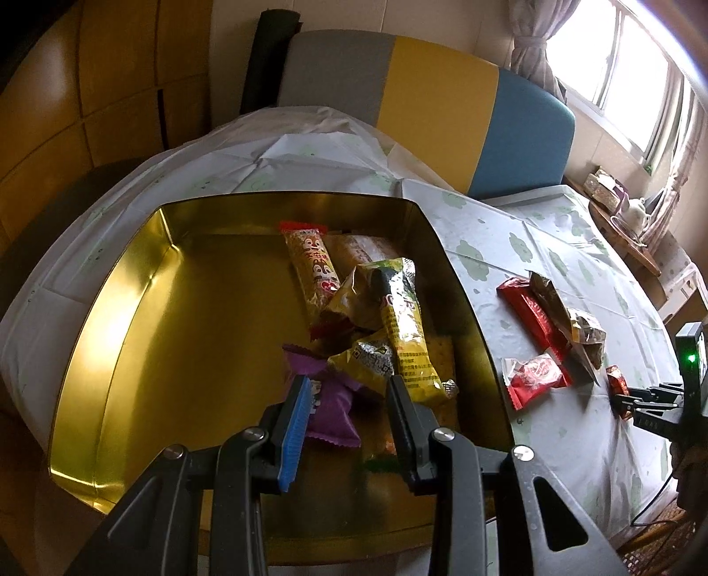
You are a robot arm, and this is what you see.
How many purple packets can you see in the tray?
There is one purple packet in the tray.
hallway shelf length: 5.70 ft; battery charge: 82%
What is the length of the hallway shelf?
The hallway shelf is 5.70 ft long.
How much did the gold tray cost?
I can't tell the gold tray's price from the photo.
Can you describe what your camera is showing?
My gripper is over a shiny gold tray holding several wrapped snacks, with more packets on a white leaf-patterned tablecloth, another robot gripper at the right, and a grey, yellow and blue striped backrest behind.
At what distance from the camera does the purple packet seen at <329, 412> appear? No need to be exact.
142 millimeters.
